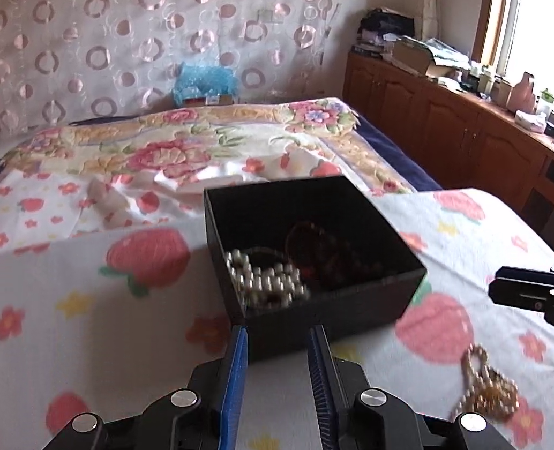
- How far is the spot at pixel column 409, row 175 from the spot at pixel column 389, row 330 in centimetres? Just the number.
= 93.3
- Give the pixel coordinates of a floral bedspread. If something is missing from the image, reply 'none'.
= column 183, row 147
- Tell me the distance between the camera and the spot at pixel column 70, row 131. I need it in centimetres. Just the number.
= 107.6
